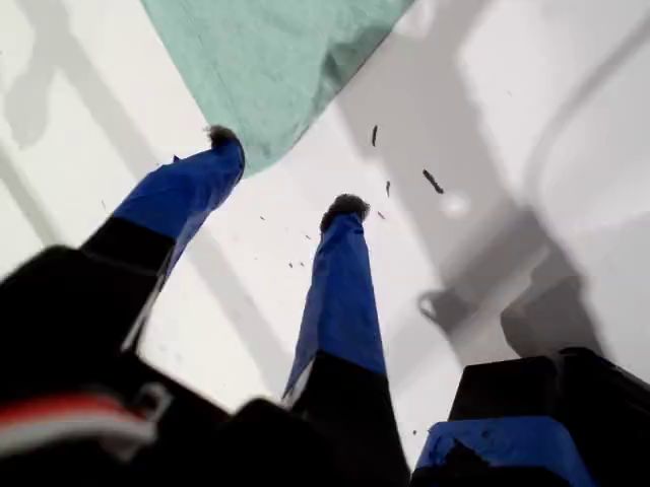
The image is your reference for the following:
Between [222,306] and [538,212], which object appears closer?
[538,212]

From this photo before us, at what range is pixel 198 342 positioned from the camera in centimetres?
38.9

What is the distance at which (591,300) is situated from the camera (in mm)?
236

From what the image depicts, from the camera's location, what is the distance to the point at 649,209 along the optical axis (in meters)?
0.21

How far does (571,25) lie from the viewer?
0.20 m

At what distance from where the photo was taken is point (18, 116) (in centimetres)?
37.7

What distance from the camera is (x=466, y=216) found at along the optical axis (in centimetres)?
25.0

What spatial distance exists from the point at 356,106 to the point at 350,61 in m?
0.02

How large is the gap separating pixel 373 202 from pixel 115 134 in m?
0.19

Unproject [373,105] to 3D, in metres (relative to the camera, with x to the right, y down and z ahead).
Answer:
(0.026, -0.070, 0.252)

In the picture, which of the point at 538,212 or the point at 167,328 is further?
the point at 167,328

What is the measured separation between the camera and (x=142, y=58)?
30.5cm

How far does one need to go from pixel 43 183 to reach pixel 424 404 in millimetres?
330

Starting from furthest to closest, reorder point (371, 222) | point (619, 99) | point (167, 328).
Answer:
point (167, 328) > point (371, 222) > point (619, 99)

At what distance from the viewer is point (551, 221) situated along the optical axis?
0.23m

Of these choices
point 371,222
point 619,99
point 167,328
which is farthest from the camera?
point 167,328

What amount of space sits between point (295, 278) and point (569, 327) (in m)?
0.16

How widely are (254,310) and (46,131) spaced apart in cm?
20.4

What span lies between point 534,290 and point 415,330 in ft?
0.23

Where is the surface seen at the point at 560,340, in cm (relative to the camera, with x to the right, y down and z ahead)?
(11.9, 4.8, 25.0)

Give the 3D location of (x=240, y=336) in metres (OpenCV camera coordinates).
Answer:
(-0.060, 0.068, 0.364)

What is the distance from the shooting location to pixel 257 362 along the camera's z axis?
366 millimetres
